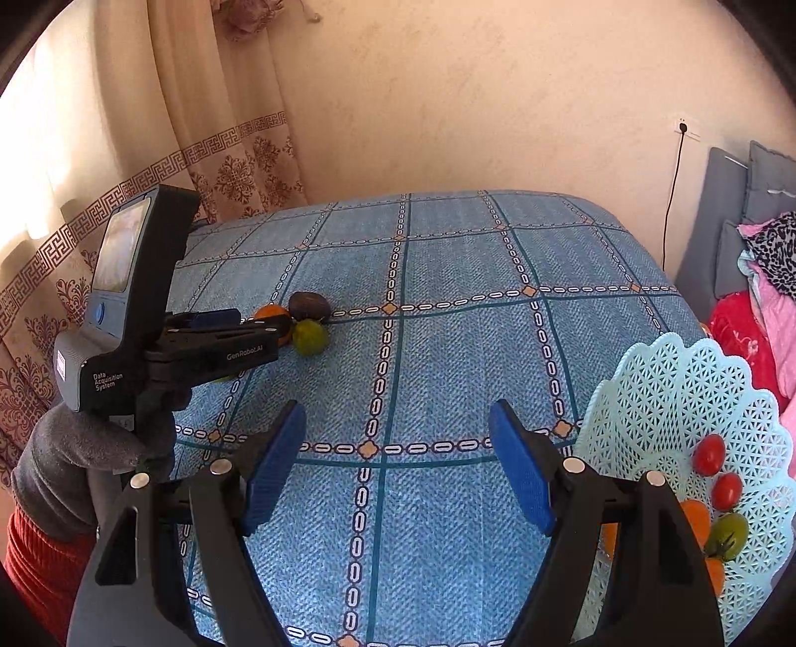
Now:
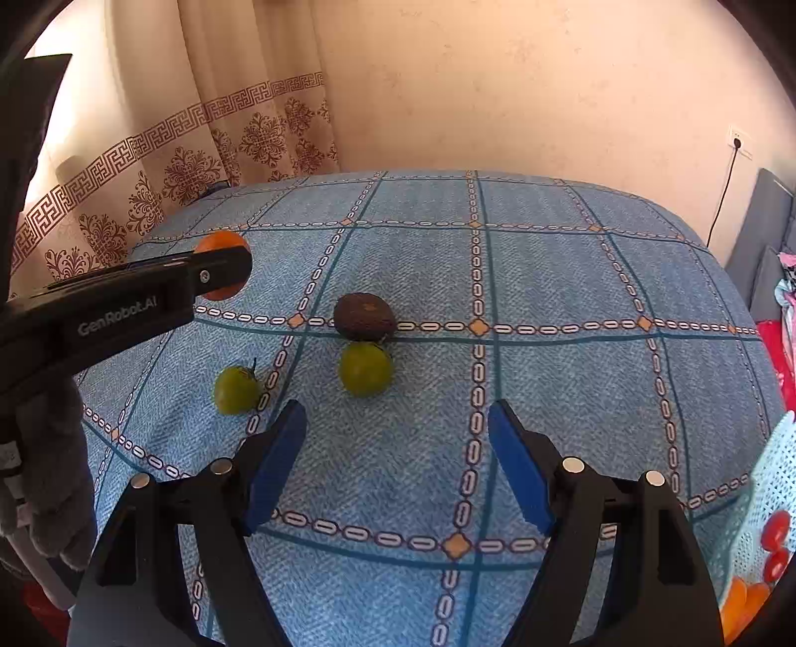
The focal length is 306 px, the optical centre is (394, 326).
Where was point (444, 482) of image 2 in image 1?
[359, 406]
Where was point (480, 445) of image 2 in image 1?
[384, 382]
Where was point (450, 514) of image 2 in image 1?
[363, 428]
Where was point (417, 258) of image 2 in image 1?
[350, 267]
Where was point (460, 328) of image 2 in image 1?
[376, 310]
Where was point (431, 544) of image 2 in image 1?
[350, 449]
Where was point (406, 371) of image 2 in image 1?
[337, 341]
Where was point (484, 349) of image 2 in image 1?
[392, 322]
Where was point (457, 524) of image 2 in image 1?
[368, 434]
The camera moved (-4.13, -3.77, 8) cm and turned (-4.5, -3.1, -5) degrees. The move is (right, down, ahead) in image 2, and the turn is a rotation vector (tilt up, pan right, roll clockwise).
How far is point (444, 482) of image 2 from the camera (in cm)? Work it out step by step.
Match in image 1: (359, 406)
Lens distortion: too large to triangulate
Depth ~ 13.4 cm
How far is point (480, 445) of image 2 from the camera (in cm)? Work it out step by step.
Match in image 1: (384, 382)
Lens distortion: too large to triangulate
Depth ~ 14.3 cm
